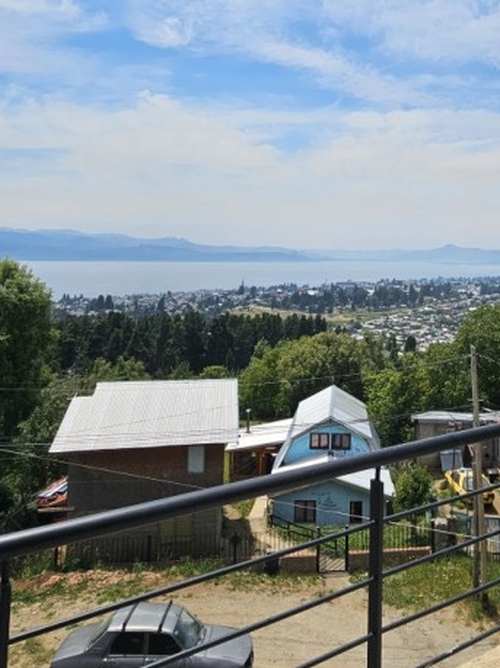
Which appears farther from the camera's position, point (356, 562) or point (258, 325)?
point (258, 325)

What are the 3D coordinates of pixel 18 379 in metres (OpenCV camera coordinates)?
(-8.50, 1.47, 26.55)

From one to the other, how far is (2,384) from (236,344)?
41.7 m

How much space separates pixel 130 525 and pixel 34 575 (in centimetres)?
1567

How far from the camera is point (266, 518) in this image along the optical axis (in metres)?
20.9

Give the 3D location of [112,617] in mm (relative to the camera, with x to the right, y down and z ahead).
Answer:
(-1662, 3556, 9492)

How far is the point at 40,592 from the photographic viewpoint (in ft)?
47.8

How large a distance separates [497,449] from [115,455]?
15.7m

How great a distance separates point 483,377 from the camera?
1253 inches

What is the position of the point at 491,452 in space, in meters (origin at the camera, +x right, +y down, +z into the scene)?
(10.43, 4.99, 27.51)

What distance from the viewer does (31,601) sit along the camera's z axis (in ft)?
46.5

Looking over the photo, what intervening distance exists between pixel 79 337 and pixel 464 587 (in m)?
55.1

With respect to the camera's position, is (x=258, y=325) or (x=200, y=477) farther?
(x=258, y=325)

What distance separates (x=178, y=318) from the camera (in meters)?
68.4

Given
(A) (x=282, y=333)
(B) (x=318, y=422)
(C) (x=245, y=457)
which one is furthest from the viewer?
(A) (x=282, y=333)

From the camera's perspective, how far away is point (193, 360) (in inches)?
2541

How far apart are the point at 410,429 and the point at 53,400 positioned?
1609 cm

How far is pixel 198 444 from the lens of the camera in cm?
1881

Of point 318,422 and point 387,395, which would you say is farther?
point 387,395

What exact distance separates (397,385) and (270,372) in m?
12.9

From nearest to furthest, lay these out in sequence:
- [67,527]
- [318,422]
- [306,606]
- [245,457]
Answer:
[67,527], [306,606], [318,422], [245,457]

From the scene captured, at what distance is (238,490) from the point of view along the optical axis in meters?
1.68

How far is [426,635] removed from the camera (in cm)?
1245
